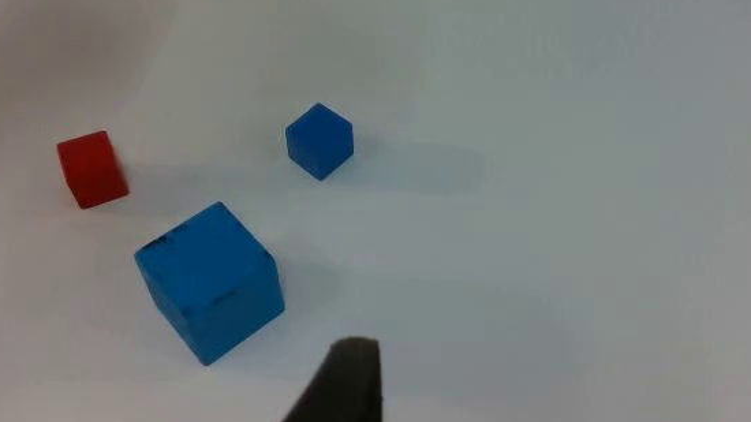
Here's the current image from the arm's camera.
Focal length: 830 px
est. distance the big blue block at pixel (210, 277) to the small blue cube at pixel (320, 134) ... 121 millimeters
the red block at pixel (89, 164) real-world length ... 39 millimeters
the small blue cube at pixel (320, 134) width estimate ... 40 millimeters
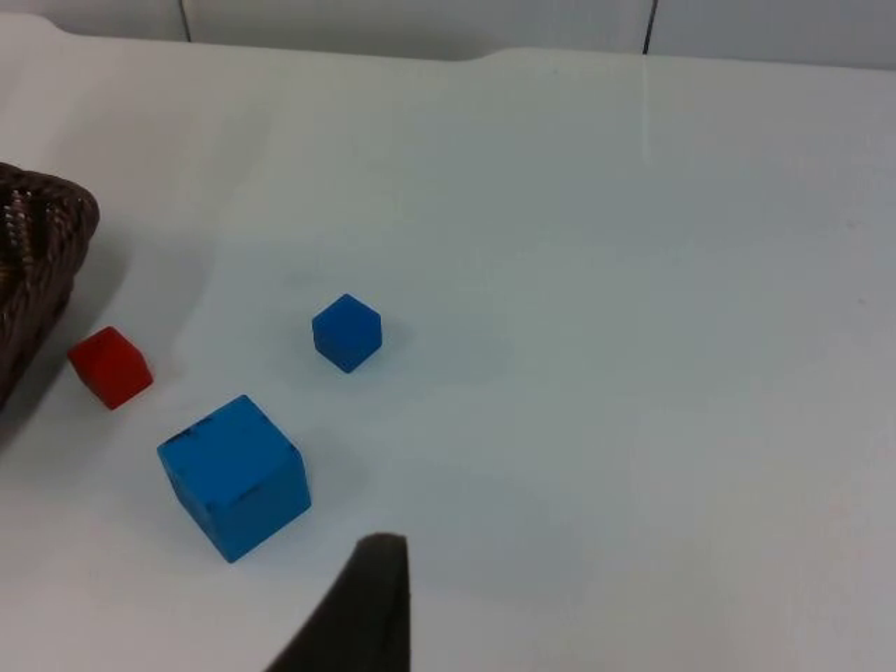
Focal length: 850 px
est. distance the red block at pixel (107, 363) to the small blue cube at pixel (346, 329) ... 129 millimeters
the big blue block at pixel (234, 469) width estimate ... 59 millimeters
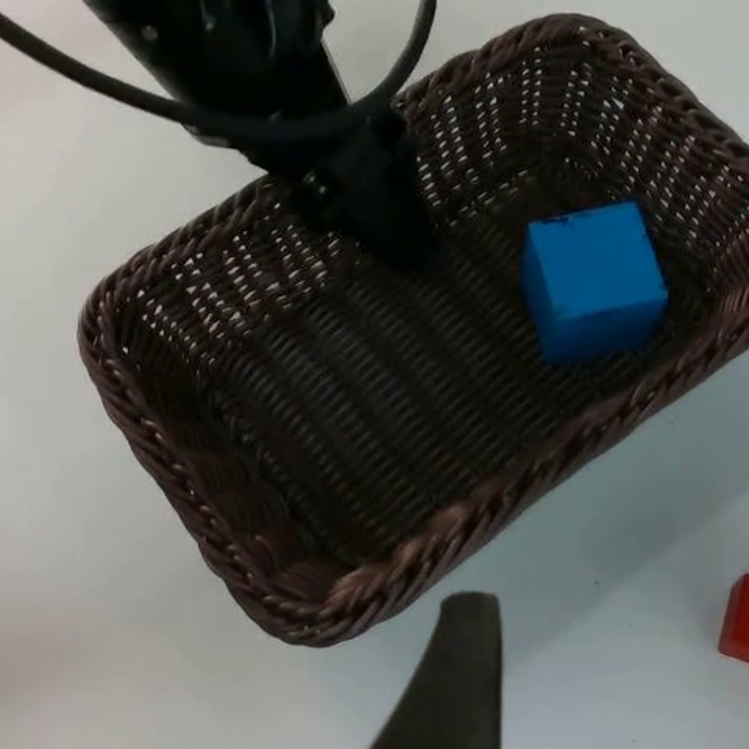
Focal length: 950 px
est. distance the basket at pixel (342, 420) to the big blue block at pixel (592, 280) ... 133 millimeters
